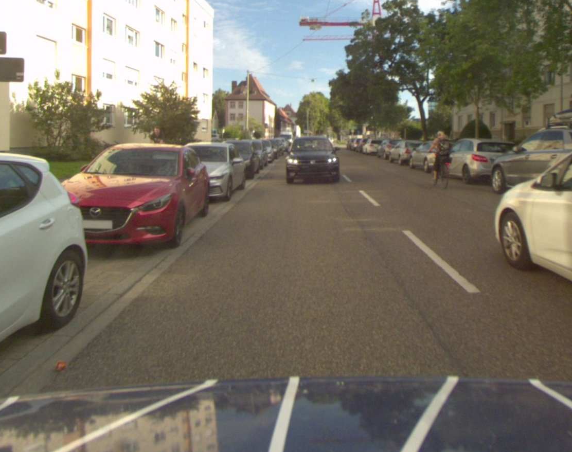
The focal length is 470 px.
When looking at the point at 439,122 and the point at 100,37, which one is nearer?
the point at 100,37

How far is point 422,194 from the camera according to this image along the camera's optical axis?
1289cm

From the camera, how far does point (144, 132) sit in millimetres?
28143

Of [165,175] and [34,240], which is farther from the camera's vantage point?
[165,175]

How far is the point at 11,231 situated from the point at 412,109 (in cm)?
4771

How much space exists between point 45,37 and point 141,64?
11289mm

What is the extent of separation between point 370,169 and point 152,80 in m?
20.5

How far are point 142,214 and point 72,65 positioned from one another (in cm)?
2227

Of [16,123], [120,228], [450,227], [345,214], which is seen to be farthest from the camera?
[16,123]

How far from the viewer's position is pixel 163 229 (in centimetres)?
629

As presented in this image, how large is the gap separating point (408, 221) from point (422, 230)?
90cm

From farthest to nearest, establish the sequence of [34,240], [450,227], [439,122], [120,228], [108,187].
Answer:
[439,122] → [450,227] → [108,187] → [120,228] → [34,240]

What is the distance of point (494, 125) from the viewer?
147ft

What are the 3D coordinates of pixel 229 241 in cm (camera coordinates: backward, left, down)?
(-789, 92, 23)

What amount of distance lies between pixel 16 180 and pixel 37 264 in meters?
0.69

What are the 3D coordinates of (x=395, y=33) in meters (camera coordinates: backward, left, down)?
(-37.53, -9.42, -16.27)

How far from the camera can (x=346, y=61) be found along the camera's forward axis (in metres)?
39.8

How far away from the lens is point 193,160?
29.8 ft

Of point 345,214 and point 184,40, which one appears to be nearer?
point 345,214

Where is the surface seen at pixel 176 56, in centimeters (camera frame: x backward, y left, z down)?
(-3937, 961, -1481)

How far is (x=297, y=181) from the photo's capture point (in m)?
17.8

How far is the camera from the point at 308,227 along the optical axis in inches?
348

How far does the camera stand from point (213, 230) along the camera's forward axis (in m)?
8.92
